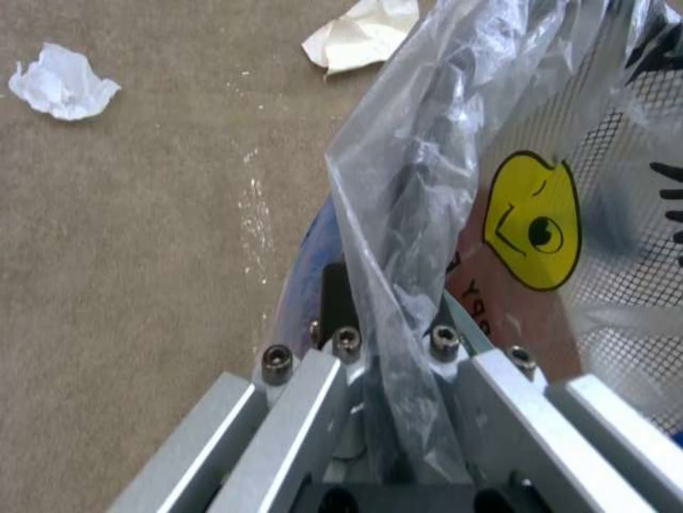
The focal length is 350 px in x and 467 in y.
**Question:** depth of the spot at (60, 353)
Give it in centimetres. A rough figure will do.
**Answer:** About 37 cm.

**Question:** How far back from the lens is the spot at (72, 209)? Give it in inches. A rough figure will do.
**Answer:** About 16 in.

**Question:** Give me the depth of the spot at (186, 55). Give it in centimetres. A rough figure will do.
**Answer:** About 54 cm.

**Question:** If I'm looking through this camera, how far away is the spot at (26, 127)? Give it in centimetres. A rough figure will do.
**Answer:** About 43 cm.

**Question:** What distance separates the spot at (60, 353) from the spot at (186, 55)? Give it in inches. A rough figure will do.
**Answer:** About 14 in.

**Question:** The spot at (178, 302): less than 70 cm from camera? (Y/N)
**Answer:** Y.

